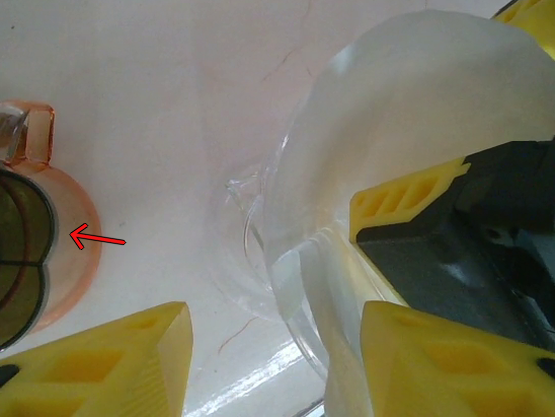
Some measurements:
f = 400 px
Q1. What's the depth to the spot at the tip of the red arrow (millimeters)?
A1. 244 mm.

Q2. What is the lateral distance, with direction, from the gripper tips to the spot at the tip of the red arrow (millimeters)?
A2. 124 mm to the left.

